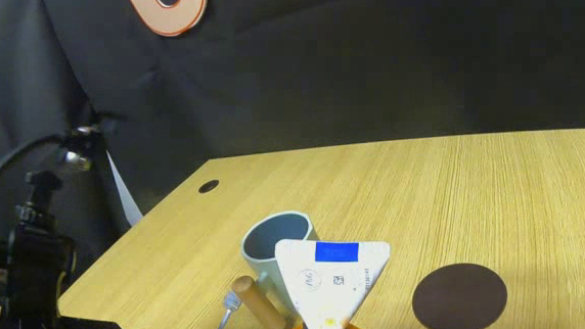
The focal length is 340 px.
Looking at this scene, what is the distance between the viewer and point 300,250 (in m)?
0.14

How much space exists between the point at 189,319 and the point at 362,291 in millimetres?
347

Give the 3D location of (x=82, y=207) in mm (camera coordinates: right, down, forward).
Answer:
(-663, 138, 867)

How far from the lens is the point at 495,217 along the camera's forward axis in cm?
35.4

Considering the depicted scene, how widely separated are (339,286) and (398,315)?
8.39 inches

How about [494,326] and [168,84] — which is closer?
[494,326]

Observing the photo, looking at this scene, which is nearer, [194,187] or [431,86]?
[431,86]

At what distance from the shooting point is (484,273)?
28.3cm

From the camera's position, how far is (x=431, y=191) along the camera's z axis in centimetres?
45.2

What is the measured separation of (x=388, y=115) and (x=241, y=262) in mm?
396

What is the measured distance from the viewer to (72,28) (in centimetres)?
77.5

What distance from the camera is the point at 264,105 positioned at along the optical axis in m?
0.70

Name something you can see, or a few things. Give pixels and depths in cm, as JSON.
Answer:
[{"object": "toothpaste", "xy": [332, 283], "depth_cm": 12.7}]

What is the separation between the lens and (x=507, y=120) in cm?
49.0

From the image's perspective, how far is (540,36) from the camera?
350 mm

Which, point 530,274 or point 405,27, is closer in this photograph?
point 530,274

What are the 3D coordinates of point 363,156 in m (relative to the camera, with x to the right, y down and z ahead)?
(0.136, -0.018, 0.621)

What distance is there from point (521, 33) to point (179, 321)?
67.9 cm
